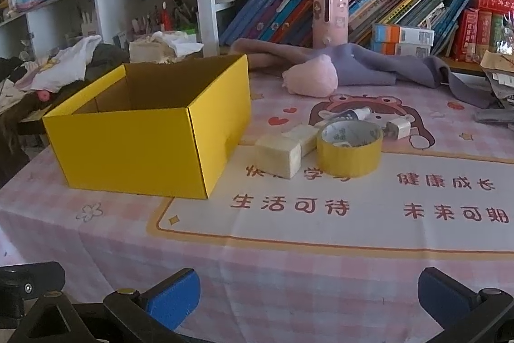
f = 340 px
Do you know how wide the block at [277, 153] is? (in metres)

0.060 m

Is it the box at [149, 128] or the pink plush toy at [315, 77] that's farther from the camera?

the pink plush toy

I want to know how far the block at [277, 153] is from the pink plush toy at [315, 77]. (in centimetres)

25.9 cm

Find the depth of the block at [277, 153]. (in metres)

0.409 m

